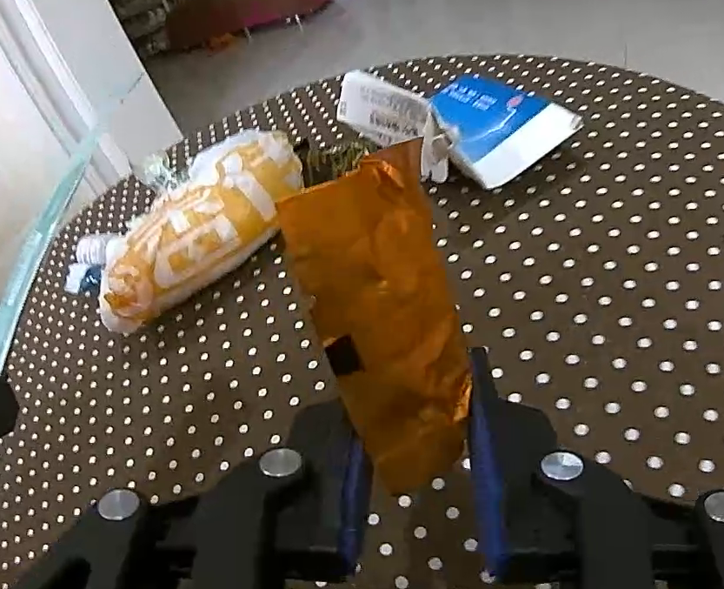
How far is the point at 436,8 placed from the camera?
94.97 inches

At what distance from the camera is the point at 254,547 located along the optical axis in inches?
2.82

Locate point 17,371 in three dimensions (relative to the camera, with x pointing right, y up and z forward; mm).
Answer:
(-242, -60, 319)

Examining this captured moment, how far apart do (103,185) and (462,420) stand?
74.79 inches

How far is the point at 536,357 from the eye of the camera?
0.651 feet

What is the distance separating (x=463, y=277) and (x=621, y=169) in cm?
10.1

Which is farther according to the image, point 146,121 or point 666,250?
point 146,121

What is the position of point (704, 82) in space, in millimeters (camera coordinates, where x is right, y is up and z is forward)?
(1086, 658, 1361)

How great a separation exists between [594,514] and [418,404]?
0.043m

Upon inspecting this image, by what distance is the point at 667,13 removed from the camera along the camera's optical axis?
1695mm

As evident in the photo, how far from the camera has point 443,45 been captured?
2.088 meters

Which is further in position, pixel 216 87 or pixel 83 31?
pixel 216 87

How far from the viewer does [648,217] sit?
21.9 centimetres

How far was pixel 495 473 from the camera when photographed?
86mm

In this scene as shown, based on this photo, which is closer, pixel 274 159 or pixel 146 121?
pixel 274 159

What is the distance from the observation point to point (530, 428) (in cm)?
9.7

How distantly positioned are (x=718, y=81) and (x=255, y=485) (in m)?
1.836

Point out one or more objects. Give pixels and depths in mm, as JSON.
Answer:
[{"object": "crumpled orange foil wrapper", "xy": [376, 285], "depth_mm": 98}, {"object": "orange-and-white bag", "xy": [202, 233], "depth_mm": 251}, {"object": "white-and-blue box", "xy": [489, 120], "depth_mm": 254}]
